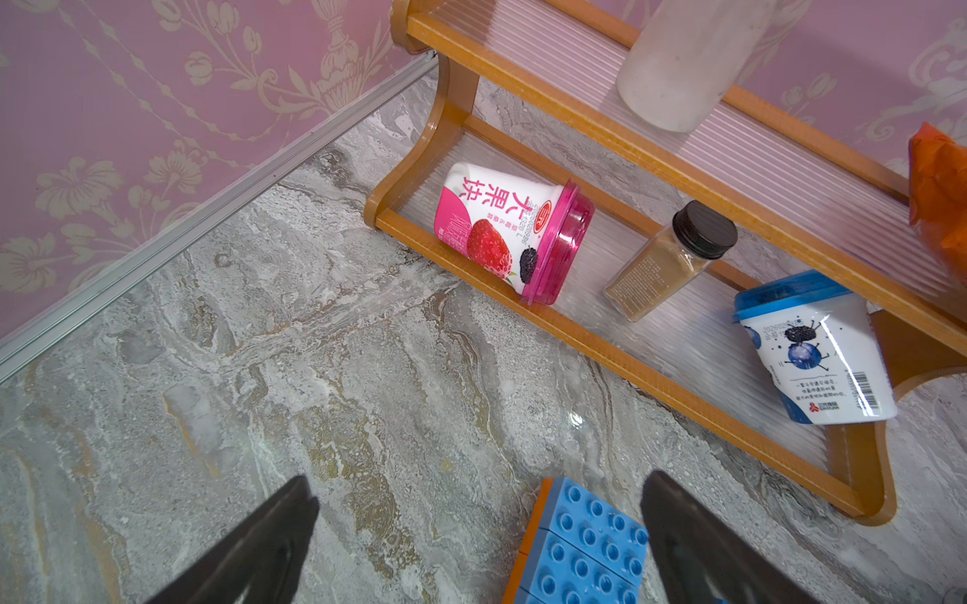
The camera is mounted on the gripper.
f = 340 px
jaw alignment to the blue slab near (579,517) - right by 0.063 m; down by 0.125 m
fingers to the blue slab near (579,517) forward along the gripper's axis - 0.070 m
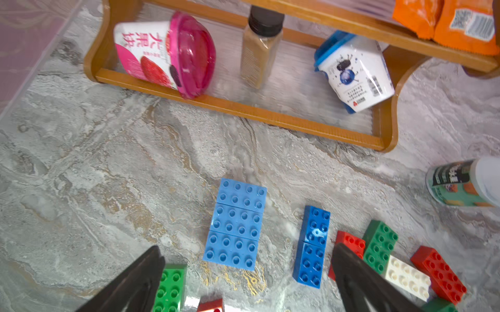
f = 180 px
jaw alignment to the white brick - right by 0.218 m; down by 0.167 m
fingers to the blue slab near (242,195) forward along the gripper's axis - 0.121 m
